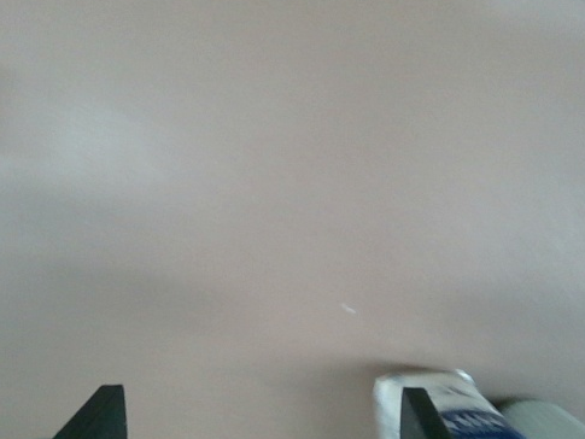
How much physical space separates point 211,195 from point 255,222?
0.04m

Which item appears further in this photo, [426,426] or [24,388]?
[24,388]

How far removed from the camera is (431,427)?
12.2 cm

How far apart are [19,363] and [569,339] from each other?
0.49m

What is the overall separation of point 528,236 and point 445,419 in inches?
6.78

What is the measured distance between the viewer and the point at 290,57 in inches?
16.00

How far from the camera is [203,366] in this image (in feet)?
1.35

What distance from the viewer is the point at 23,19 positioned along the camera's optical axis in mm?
424

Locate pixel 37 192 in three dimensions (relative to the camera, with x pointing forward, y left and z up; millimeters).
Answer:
(422, 230, 24)

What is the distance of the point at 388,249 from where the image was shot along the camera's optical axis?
1.309 feet

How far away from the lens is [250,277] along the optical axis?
408mm

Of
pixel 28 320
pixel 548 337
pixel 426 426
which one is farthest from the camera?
pixel 28 320

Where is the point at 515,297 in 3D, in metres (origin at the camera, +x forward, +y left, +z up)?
(0.391, -0.189, -0.066)

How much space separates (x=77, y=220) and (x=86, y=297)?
70 millimetres

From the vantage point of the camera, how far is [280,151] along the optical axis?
406 mm

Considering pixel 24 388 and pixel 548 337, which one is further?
pixel 24 388

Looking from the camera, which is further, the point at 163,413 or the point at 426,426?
the point at 163,413

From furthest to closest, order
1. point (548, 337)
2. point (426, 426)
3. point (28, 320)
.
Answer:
point (28, 320) > point (548, 337) > point (426, 426)

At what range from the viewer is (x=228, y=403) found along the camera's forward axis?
40.8 cm

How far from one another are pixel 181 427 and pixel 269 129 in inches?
10.87

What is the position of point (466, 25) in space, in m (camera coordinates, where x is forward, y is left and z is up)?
(0.396, -0.146, 0.162)

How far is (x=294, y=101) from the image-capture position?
406 mm

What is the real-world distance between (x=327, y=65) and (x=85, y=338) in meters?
0.32
